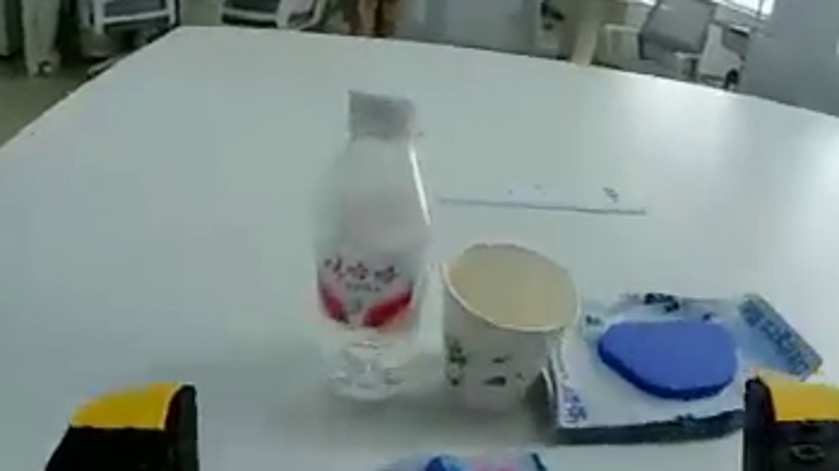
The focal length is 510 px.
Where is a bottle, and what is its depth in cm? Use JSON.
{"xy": [376, 229], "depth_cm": 21.2}
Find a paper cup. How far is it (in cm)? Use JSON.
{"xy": [510, 296], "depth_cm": 26.3}
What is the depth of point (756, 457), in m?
0.076
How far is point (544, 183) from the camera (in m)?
0.538
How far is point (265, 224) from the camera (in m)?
0.394
